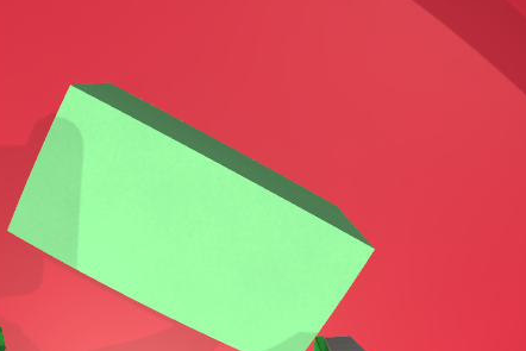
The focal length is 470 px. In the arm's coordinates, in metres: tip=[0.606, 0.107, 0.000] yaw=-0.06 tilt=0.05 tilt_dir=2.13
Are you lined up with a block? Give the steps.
Block: at (187, 225)
Going straight down, the gripper lands at: (171, 273)
Error right in the image ≈ 0.007 m
Error up in the image ≈ 0.025 m
Image right, in the arm's axes = (cos(yaw), sin(yaw)) = (cos(-0.06), sin(-0.06)) = (0.998, -0.060)
Image up, in the arm's axes = (-sin(yaw), cos(yaw)) = (0.060, 0.998)
Move = error right × image right + error up × image up = 0.007 × (0.998, -0.060) + 0.025 × (0.060, 0.998) = (0.008, 0.025) m
New position = tip + move = (0.606, 0.107) + (0.008, 0.025) = (0.614, 0.132) m
Length of the move = √(0.008² + 0.025²) = 0.026 m
Lined up (within 0.02 m)? 0.026 ≥ 0.02, so no
